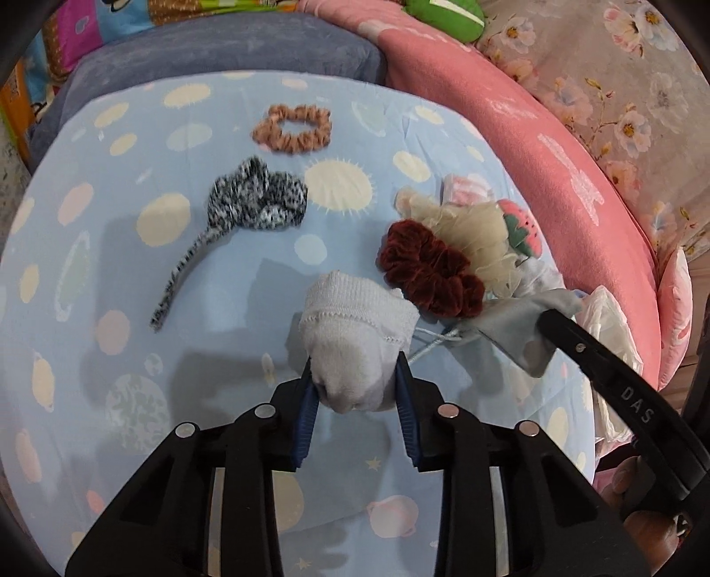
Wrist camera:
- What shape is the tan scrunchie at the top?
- Ring
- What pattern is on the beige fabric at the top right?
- It has a floral pattern.
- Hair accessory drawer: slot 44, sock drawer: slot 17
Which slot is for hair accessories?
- Slot 44
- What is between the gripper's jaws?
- A white rolled-up cloth bundle
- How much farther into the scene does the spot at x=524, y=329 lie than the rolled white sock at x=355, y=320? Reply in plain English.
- It's 5.2 cm deeper.
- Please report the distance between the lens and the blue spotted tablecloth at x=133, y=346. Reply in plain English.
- Estimated at 12.7 cm.
